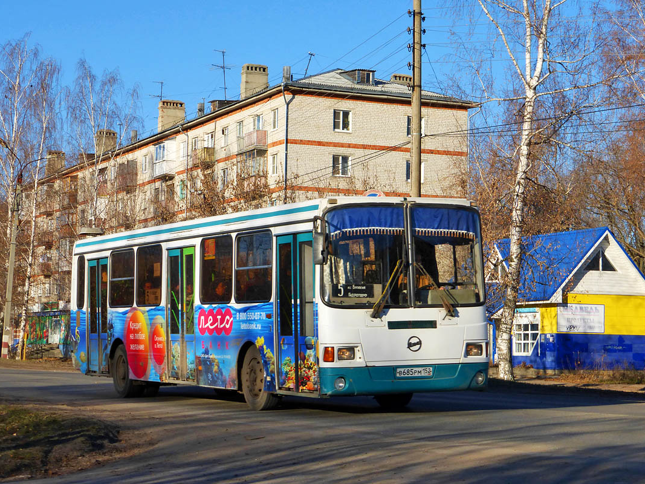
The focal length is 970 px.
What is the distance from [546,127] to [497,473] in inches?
774

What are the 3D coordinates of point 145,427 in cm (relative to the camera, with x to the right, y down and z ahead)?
(-244, 255, 1331)

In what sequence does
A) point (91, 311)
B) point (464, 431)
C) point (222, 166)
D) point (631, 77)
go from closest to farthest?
point (464, 431)
point (91, 311)
point (631, 77)
point (222, 166)

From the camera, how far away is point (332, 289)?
13047 millimetres

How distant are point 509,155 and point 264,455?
65.6ft

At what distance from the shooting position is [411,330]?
13353 mm

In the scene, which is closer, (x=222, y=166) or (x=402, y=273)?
(x=402, y=273)

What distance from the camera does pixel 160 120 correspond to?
7399cm

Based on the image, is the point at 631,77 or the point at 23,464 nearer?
the point at 23,464

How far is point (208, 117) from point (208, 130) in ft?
4.01

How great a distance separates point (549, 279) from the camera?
35852 mm

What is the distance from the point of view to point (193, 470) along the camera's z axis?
933 cm

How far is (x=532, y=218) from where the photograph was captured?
29522 millimetres

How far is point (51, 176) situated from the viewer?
52580mm

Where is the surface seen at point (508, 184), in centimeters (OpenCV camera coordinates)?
(549, -171, 2863)

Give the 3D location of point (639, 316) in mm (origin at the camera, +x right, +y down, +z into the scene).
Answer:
(13496, 3181, 41231)

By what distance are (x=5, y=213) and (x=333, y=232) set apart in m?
42.8

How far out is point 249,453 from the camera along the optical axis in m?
10.3

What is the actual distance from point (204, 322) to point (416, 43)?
11.3 meters

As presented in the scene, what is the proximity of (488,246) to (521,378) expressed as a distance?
808 cm

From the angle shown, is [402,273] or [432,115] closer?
[402,273]

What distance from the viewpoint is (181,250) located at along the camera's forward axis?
671 inches

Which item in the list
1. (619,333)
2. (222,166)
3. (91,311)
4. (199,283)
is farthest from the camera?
(222,166)
